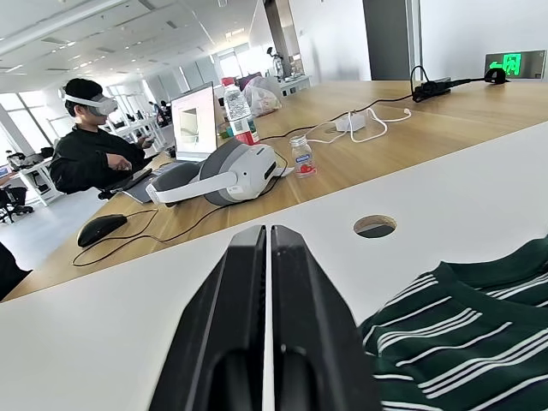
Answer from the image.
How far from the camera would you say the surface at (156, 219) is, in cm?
Roughly 58.0 centimetres.
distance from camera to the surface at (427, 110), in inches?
Roughly 24.4 inches.
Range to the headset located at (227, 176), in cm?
Roughly 45.1 centimetres.
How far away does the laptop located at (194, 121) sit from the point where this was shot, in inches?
Roughly 32.7 inches.
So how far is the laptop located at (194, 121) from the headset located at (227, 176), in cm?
Roughly 48.3 centimetres.
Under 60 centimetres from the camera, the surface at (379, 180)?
Yes.
